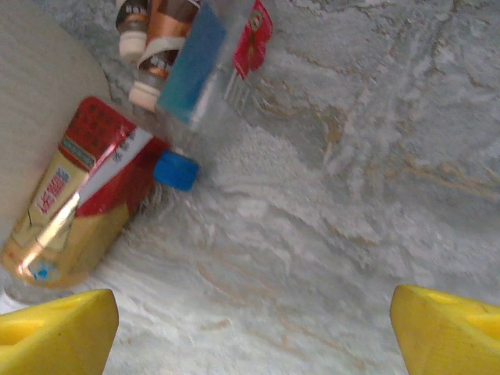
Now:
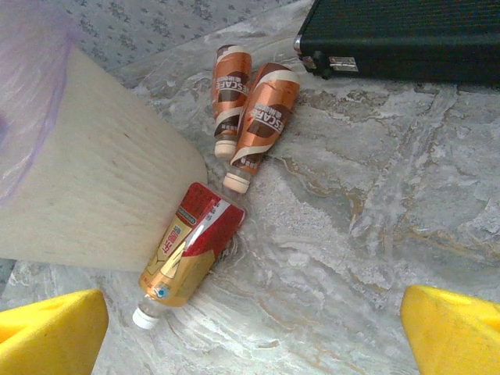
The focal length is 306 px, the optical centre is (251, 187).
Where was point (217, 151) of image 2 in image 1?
[123, 51]
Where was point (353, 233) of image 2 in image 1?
[329, 169]
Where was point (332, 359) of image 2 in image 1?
[304, 338]
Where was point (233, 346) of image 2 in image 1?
[164, 331]
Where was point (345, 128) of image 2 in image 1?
[314, 21]
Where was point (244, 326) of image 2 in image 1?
[179, 303]
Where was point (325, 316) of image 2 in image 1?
[293, 282]
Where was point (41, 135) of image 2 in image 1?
out of view
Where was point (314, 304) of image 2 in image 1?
[277, 267]
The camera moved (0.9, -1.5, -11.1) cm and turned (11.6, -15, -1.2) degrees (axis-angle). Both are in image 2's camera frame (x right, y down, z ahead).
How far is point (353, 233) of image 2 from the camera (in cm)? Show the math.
Same point in image 1: (329, 169)
Lens distortion: small
Without the rotation = (329, 169) rotated by (-11.6, 15, 1.2) degrees = (424, 236)
Parallax in x = 424 − 353 = 71 px
Pixels from centre = 424 − 251 = 173 px
Depth = (focal length × move right − pixels from centre × move ahead) ÷ parallax = (306 × 0.9 − 173 × (-11.1)) ÷ 71 = (275.4 − (-1920.3)) ÷ 71 = 2195.7 ÷ 71 = 30.9 cm
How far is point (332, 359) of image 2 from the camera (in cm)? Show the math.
Same point in image 1: (304, 338)
Lens distortion: small
Without the rotation = (304, 338) rotated by (-11.6, 15, 1.2) degrees = (403, 447)
Parallax in y = 447 − 359 = 88 px
Pixels from centre = 447 − 187 = 260 px
Depth = (focal length × move down − pixels from centre × move ahead) ÷ parallax = (306 × (-1.5) − 260 × (-11.1)) ÷ 88 = (-459 − (-2886)) ÷ 88 = 2427 ÷ 88 = 27.6 cm
